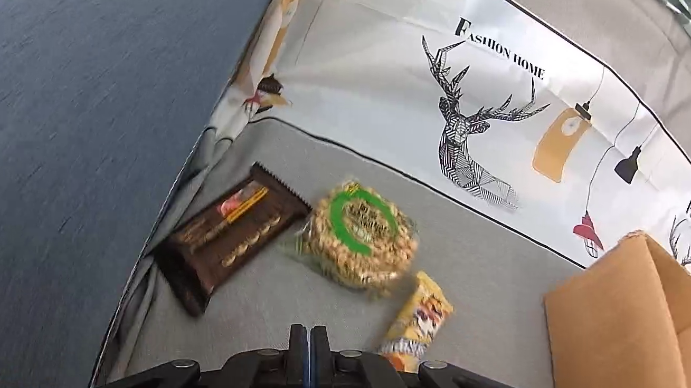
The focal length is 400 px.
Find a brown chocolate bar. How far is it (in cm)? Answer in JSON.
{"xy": [232, 235], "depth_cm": 24.8}
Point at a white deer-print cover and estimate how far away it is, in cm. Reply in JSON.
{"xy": [478, 109], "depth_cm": 43.6}
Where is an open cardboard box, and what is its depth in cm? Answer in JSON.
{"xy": [637, 362], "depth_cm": 21.5}
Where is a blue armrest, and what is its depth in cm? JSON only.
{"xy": [29, 125], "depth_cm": 8.7}
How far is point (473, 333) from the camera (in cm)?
29.6
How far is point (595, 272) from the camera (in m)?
0.299
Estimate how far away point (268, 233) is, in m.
0.261
